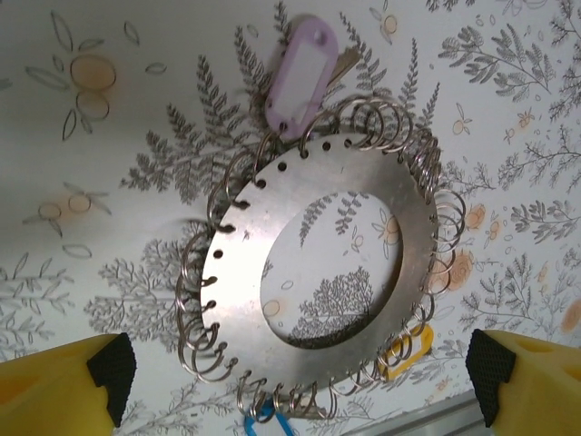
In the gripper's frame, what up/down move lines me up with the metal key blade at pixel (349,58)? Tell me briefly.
Move the gripper 6.8 cm up.
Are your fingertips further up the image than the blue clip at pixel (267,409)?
Yes.
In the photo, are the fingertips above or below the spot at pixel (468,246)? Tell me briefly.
In the photo, the fingertips are below the spot at pixel (468,246).
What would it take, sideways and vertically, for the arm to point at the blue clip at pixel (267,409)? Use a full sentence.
Move 1.6 cm to the left and 10.3 cm down to align with the blue clip at pixel (267,409).
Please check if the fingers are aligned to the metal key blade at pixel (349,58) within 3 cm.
No
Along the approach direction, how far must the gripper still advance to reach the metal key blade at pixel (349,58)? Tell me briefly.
Roughly 10.1 cm ahead of the tips.
